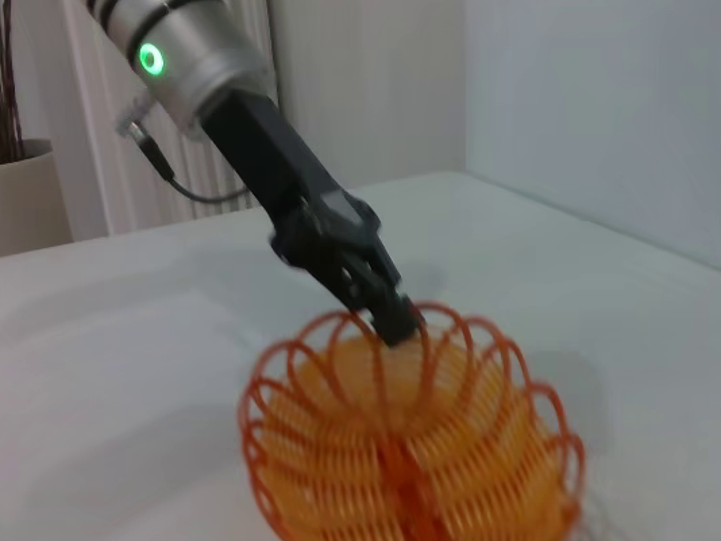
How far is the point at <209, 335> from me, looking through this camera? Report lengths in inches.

I'd estimate 22.2 in.

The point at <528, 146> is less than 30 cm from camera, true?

Nope

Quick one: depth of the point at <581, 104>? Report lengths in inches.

That's 27.9 in.

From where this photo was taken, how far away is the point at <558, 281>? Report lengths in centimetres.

The point at <558, 281> sits about 60.6 cm away.

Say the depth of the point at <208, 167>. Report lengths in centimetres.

Depth: 159.1 cm.

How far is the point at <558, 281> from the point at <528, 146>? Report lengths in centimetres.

Looks like 23.1 cm.

